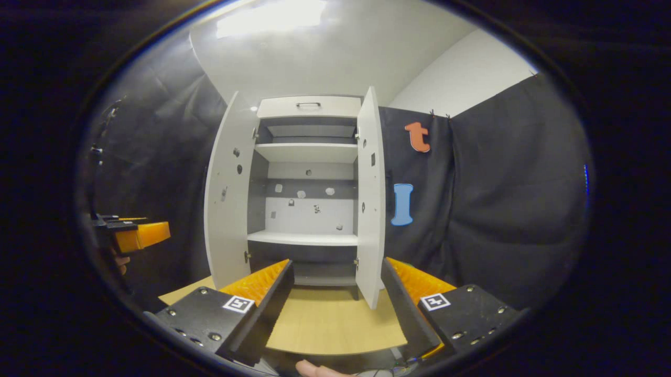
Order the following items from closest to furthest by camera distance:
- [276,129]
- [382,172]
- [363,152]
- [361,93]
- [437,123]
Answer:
[382,172] < [363,152] < [276,129] < [437,123] < [361,93]

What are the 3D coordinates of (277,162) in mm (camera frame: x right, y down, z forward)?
(-366, -212, 984)

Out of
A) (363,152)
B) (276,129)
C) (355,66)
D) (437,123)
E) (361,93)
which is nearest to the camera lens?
(363,152)

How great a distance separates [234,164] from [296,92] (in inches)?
88.20

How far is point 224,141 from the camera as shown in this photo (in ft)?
1.422

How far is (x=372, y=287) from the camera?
416mm

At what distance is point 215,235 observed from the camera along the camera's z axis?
38.8 cm

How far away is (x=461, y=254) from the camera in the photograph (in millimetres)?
857

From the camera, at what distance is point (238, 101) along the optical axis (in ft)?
1.492

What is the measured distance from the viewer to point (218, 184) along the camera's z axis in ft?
1.404

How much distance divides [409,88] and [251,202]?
2439 mm

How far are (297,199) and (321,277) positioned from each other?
521mm

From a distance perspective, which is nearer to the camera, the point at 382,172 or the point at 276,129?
the point at 382,172

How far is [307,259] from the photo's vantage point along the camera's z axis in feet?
3.151

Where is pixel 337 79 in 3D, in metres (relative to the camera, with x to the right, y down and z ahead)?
(0.013, -1.777, 1.835)

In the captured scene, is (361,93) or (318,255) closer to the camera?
(318,255)

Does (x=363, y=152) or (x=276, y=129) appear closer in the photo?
(x=363, y=152)

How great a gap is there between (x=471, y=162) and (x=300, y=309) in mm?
1414

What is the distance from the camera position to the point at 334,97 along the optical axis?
2.432ft

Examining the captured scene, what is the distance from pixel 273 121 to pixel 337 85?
1832 millimetres

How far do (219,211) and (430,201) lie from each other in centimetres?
121.1

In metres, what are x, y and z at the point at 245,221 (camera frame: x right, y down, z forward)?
(-0.390, 0.142, 0.636)

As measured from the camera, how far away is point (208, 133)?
923 mm
